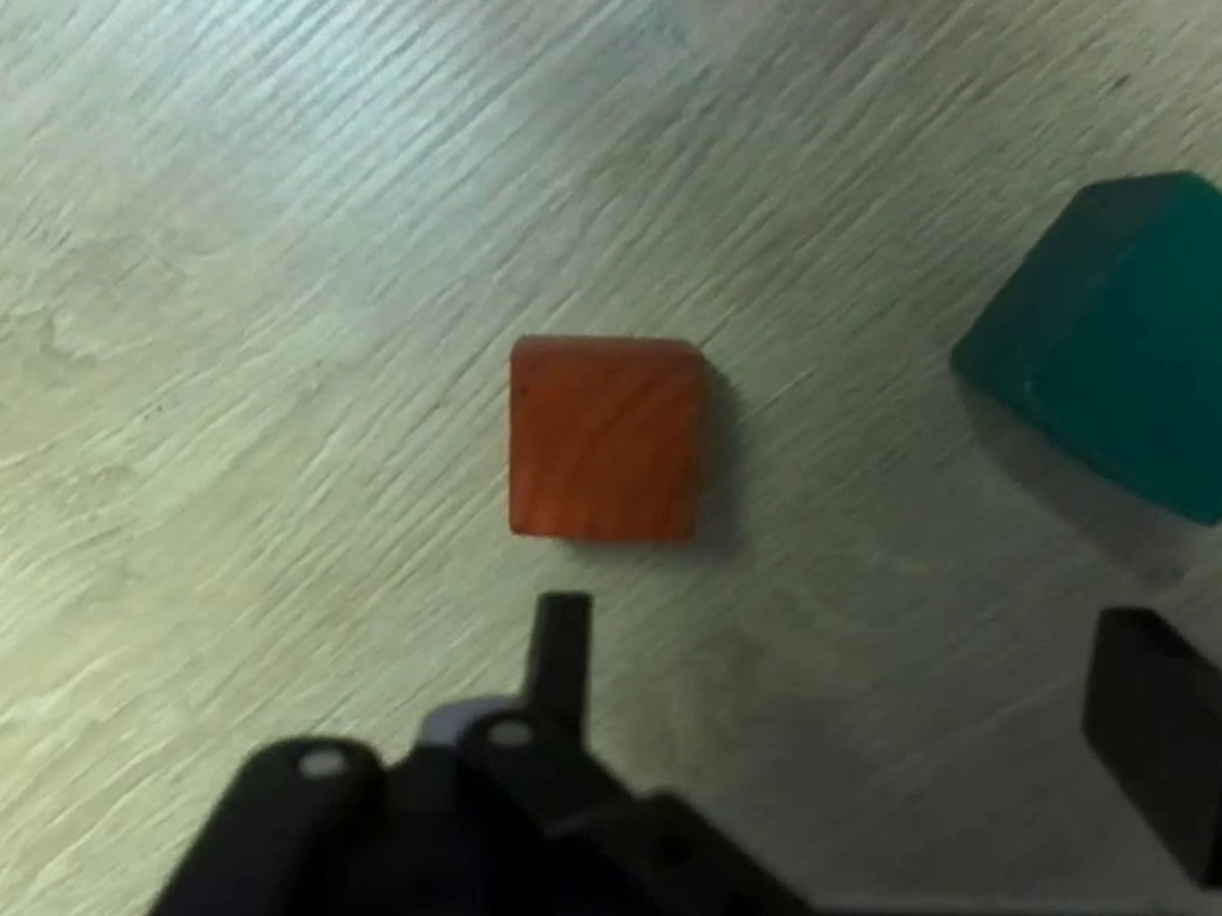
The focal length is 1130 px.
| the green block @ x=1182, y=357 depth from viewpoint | 21.3 centimeters |
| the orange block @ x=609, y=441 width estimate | 4.0 centimeters |
